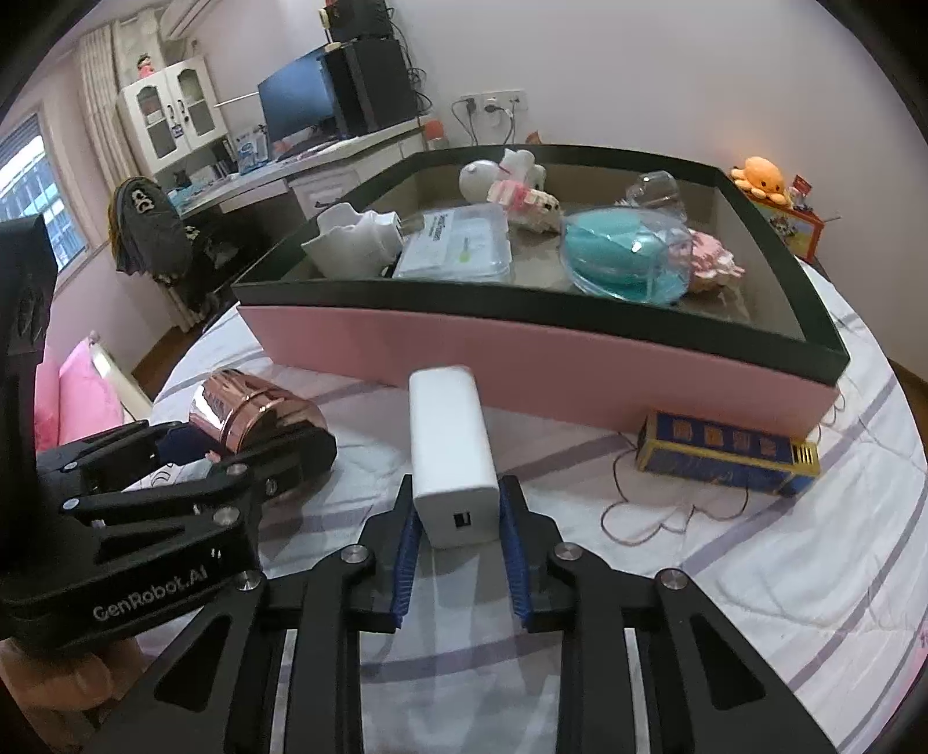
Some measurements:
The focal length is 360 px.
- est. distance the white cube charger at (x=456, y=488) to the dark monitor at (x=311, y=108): 171.0 centimeters
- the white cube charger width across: 2.2 centimeters
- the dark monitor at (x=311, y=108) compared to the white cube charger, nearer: the white cube charger
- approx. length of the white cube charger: 6.0 centimeters
